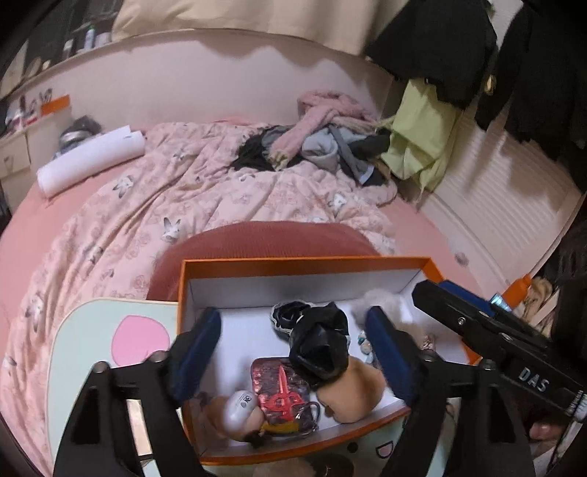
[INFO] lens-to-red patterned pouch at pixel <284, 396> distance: 123 mm
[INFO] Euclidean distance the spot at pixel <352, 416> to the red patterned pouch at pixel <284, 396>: 51 mm
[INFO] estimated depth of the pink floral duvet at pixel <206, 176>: 624 mm
